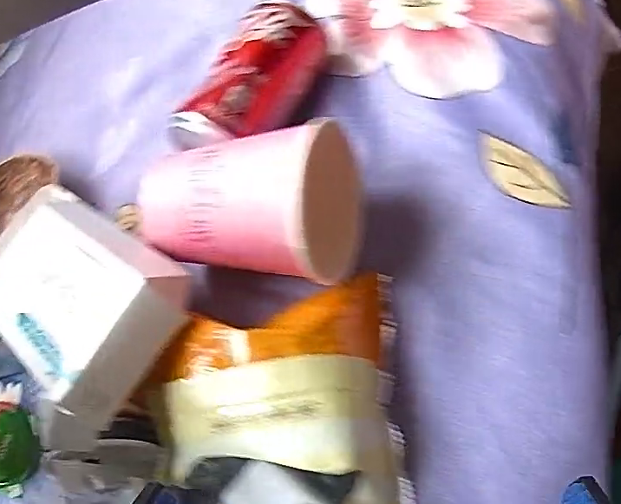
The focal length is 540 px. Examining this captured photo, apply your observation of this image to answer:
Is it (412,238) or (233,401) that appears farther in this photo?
(412,238)

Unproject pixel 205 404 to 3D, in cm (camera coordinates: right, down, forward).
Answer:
(-4.1, 5.7, 19.6)

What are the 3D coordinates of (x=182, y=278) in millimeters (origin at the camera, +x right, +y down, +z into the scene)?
(-52, 10, 214)

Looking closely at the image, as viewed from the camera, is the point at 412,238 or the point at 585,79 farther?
the point at 585,79

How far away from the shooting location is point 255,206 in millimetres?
204

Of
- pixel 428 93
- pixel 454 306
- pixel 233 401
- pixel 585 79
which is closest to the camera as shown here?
pixel 233 401

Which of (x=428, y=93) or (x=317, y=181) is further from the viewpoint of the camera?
(x=428, y=93)

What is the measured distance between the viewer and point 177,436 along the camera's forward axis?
20.2cm

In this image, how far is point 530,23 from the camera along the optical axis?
0.958ft

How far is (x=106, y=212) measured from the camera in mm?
319

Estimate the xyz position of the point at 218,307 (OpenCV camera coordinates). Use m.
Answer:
(-0.046, 0.027, 0.264)

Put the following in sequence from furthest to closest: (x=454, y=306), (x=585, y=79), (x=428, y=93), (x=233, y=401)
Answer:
(x=585, y=79)
(x=428, y=93)
(x=454, y=306)
(x=233, y=401)

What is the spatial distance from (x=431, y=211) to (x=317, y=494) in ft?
0.465

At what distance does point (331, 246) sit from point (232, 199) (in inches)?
1.80

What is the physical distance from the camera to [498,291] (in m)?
0.227

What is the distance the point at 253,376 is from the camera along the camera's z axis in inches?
7.59

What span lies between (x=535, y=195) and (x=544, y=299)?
0.173 ft

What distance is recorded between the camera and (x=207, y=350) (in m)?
0.204

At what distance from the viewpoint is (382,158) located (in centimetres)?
27.1

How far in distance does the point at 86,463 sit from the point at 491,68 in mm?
281

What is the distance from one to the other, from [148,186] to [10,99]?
29.9cm

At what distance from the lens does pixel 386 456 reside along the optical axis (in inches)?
7.83

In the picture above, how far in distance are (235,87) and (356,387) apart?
156mm
